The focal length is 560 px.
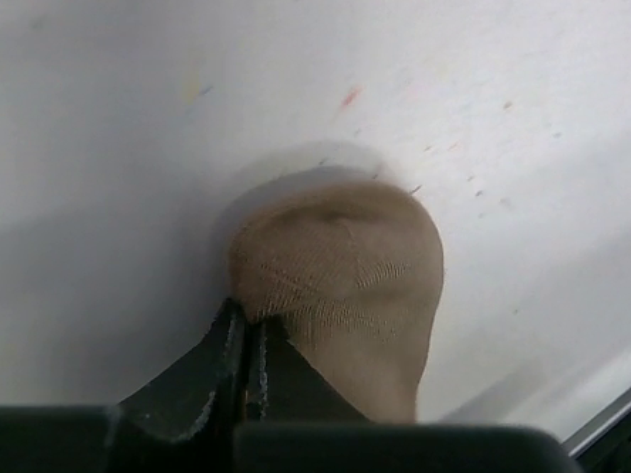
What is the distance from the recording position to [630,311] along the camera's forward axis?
1.151 ft

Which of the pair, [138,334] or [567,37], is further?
[567,37]

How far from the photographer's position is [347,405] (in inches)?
3.17

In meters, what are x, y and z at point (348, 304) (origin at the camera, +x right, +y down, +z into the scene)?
(0.009, 0.019, 0.156)

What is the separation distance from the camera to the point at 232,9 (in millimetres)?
120

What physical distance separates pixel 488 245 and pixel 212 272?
0.399 ft

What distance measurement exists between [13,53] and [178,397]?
68 mm

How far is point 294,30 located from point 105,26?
0.045 metres

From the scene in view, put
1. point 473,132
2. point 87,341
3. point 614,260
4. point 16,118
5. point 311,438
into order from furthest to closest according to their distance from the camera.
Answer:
point 614,260, point 473,132, point 87,341, point 16,118, point 311,438

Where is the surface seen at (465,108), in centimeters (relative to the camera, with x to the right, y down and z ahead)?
(4.8, -4.1, 18.2)

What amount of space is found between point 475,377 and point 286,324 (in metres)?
0.142

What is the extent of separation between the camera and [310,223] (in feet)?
0.497

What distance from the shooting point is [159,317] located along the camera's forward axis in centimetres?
13.7

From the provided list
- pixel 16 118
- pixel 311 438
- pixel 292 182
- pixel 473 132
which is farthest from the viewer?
pixel 473 132

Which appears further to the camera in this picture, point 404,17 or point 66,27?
point 404,17

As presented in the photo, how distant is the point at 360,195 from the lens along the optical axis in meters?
0.159

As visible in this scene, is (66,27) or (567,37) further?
(567,37)

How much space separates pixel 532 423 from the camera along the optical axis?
0.320 m

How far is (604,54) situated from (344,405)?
202 mm

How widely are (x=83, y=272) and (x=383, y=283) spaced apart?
83 millimetres

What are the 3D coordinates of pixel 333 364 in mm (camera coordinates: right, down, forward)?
(5, 36, 158)

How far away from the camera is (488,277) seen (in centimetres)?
22.9

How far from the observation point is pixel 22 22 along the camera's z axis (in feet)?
0.313
